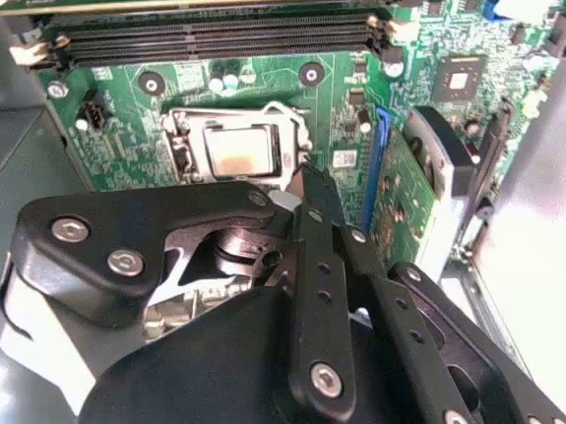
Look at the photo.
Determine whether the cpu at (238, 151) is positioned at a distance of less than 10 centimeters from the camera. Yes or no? No
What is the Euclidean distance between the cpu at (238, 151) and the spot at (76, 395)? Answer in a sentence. The vector from the cpu at (238, 151) to the spot at (76, 395) has a length of 15.5 centimeters.
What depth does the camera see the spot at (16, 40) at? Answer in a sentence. From the viewpoint of this photo, the spot at (16, 40) is 17.6 centimeters away.
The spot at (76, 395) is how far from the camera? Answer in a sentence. The estimated depth of the spot at (76, 395) from the camera is 7.0 centimeters.
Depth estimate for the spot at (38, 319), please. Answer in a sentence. From the look of it, the spot at (38, 319) is 7.2 centimeters from the camera.
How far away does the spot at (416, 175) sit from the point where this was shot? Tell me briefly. The spot at (416, 175) is at a depth of 16.7 centimeters.
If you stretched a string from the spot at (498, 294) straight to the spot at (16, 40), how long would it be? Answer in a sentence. The vector from the spot at (498, 294) to the spot at (16, 40) has a length of 32.5 centimeters.
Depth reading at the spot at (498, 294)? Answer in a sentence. Along the camera's viewing axis, the spot at (498, 294) is 27.6 centimeters out.
